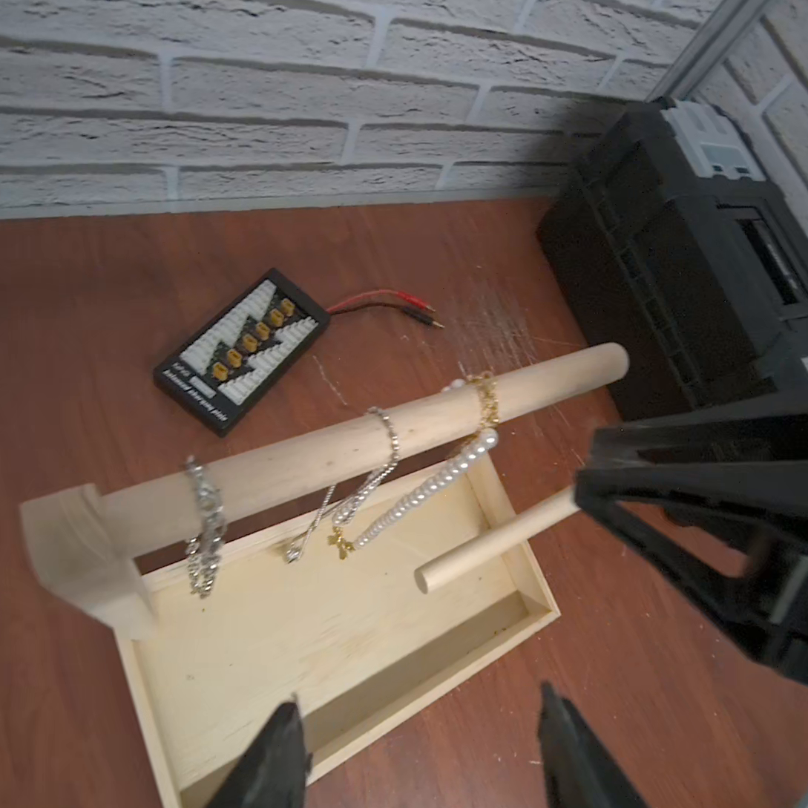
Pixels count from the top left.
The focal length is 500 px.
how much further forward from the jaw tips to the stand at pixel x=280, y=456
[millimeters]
Around 74 millimeters.
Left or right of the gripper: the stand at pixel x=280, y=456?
Left.
